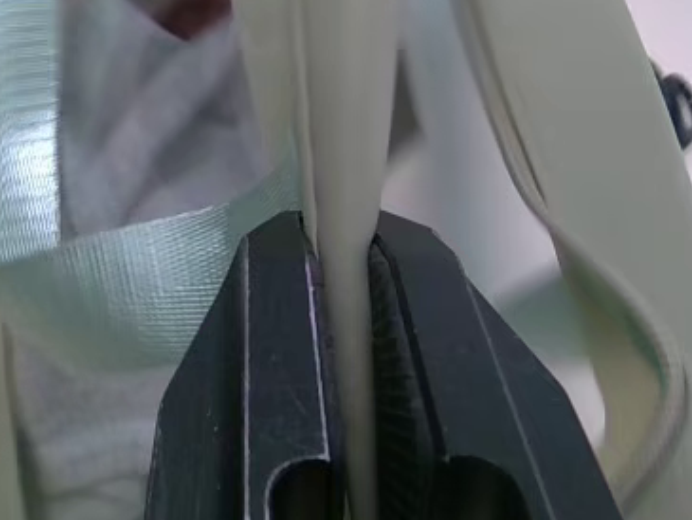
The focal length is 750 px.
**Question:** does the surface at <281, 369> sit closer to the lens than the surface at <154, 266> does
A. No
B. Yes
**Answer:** B. Yes

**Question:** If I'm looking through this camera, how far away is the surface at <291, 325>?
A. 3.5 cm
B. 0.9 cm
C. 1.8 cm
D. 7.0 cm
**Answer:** D. 7.0 cm

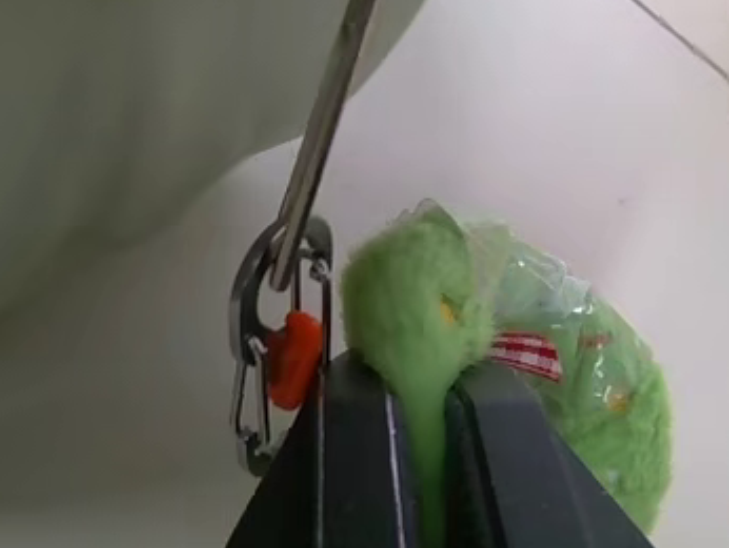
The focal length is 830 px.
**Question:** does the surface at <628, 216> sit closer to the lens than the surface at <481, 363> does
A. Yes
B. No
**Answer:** B. No

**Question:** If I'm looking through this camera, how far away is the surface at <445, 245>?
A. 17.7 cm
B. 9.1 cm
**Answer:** B. 9.1 cm

